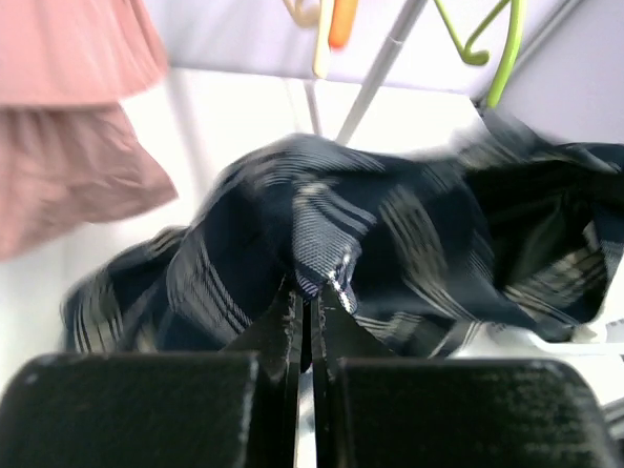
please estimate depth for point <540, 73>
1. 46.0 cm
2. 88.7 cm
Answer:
2
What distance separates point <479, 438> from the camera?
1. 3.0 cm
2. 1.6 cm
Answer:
1
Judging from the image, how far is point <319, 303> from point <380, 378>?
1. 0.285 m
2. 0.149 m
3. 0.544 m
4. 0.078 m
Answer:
4
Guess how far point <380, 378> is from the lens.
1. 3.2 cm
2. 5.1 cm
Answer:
1
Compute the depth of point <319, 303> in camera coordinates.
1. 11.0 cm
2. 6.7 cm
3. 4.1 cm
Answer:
1
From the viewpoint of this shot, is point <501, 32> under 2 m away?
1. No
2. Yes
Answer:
2
